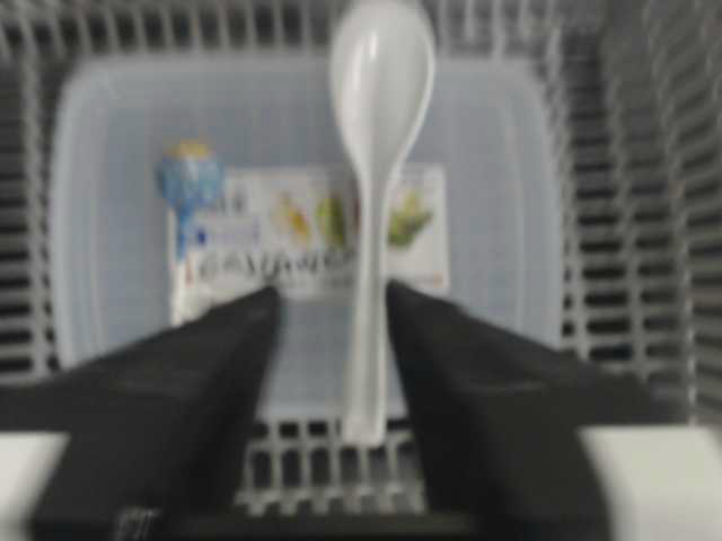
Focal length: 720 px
Query: Is the point at x=38, y=267 or is the point at x=274, y=183 the farther one from the camera? Reply in plain English.
Result: The point at x=38, y=267 is farther.
Query: Along the viewing direction, how far away is the point at x=424, y=26? Give it in inches. Reply in plain English.
Result: It's roughly 11.9 in from the lens.
Query: Less than 10 in from the camera: is that where the point at x=26, y=158 is?
Result: No
Query: Is it the point at x=341, y=88 or the point at x=681, y=293 that's farther from the camera? Reply in plain English.
Result: I'd go with the point at x=681, y=293.
Query: depth of the point at x=97, y=44
Give it in inches. Reply in plain English.
Result: The point at x=97, y=44 sits about 15.3 in away.
Query: distance the point at x=38, y=267 and the point at x=424, y=26
Give it in inches. Reply in plain English.
Result: Close to 8.8 in.
